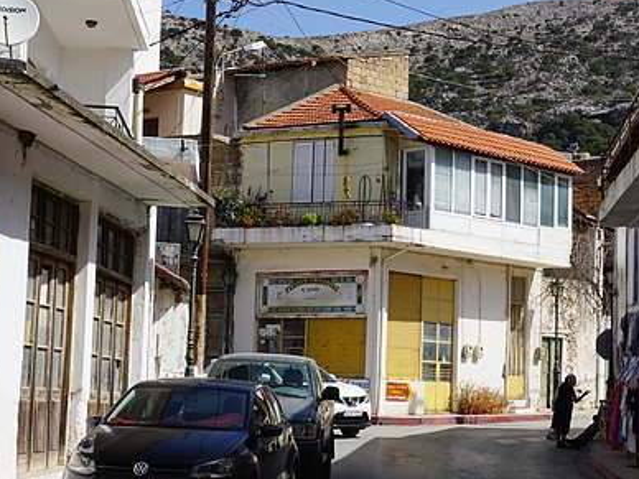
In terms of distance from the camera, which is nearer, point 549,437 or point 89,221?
point 89,221

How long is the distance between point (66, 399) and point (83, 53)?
8.79 m

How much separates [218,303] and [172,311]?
18466mm

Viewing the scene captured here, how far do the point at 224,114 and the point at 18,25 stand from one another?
34.4m

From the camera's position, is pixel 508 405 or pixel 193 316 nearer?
pixel 193 316

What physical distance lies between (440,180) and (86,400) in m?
24.9

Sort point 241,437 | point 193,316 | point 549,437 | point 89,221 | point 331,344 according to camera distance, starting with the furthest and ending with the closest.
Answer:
point 331,344
point 549,437
point 193,316
point 89,221
point 241,437

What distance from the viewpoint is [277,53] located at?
7296 centimetres

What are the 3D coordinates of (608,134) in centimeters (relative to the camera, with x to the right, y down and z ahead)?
(1766, -644, 7757)

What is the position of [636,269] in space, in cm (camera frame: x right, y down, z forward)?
(698, 65, 2796)

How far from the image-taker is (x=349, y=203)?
41.8 metres

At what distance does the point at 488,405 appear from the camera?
43084mm

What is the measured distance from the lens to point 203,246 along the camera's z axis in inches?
1015

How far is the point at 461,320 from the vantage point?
143ft

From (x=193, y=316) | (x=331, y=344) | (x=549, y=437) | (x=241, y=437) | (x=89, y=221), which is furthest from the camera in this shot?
(x=331, y=344)

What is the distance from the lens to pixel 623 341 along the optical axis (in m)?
28.5

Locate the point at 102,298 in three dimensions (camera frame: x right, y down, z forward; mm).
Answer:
(-3285, 900, 19673)

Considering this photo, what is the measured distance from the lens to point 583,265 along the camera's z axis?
50.2 metres

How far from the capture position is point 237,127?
4957 centimetres

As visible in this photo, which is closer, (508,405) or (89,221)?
(89,221)

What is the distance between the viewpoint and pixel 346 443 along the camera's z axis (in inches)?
1166

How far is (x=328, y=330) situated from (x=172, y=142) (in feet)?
39.9

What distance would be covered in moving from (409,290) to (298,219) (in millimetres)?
4339
